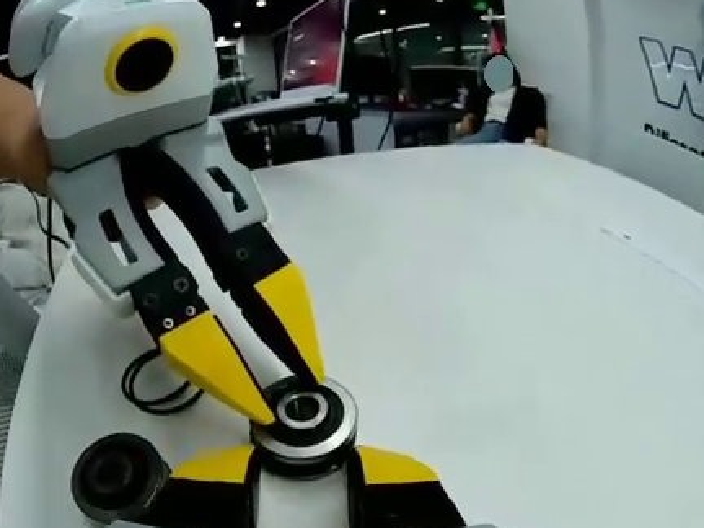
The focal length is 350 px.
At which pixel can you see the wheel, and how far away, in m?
(303, 418), 0.120 m

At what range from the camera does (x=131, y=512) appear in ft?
0.251

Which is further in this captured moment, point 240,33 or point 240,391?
point 240,33

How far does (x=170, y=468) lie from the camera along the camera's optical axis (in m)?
0.109

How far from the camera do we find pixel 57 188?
0.098 meters

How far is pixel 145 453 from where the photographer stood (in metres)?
0.098

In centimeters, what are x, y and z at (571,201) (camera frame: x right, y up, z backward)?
(33.2, 9.5, -43.7)

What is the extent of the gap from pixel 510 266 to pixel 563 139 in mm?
2124

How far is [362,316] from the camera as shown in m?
0.207

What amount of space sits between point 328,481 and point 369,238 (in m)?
0.218

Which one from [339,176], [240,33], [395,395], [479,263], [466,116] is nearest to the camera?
[395,395]

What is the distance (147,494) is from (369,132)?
179.8cm

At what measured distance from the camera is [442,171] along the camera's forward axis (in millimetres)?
528

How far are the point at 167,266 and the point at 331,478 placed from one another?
10.2 centimetres

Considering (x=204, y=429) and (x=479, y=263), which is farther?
(x=479, y=263)

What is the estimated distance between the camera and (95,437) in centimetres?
11.4

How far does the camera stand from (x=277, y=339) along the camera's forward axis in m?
0.130

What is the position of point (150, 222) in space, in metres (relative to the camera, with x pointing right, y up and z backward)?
(-0.078, 0.017, -0.118)
